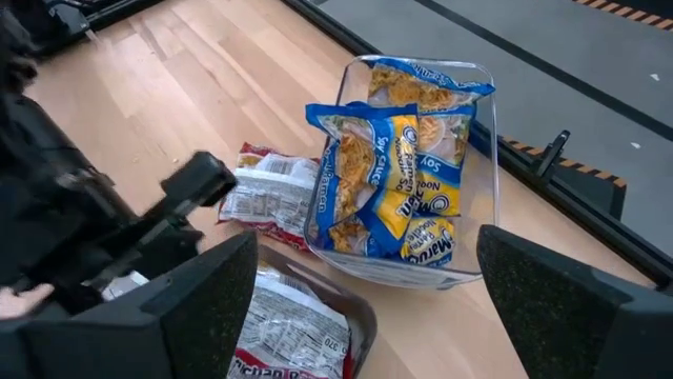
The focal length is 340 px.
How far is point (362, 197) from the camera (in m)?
0.296
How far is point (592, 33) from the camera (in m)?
1.756
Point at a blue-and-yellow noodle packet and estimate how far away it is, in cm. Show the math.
Position in the image: (437, 180)
Endpoints: (437, 215), (439, 158)
Size in the image = √((439 − 437)² + (215 − 158)²) = 57 px
Actual size ≈ 5.6 cm
Distance = focal length × actual size ÷ size in the image = 340 × 5.6 ÷ 57 = 33.4 cm
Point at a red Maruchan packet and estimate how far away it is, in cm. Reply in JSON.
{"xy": [267, 201], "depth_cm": 36.9}
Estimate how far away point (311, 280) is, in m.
0.361
